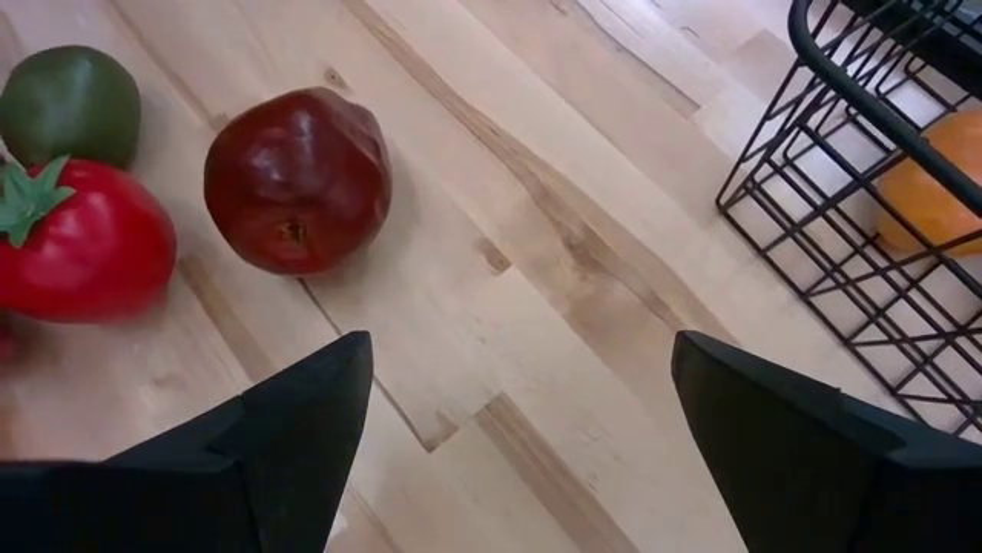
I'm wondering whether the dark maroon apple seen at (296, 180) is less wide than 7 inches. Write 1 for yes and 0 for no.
1
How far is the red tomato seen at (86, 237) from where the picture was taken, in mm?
191 millimeters
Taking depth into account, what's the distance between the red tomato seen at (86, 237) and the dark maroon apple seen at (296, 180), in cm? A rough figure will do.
9 centimeters
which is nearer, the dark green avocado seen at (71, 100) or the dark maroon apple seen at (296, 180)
the dark maroon apple
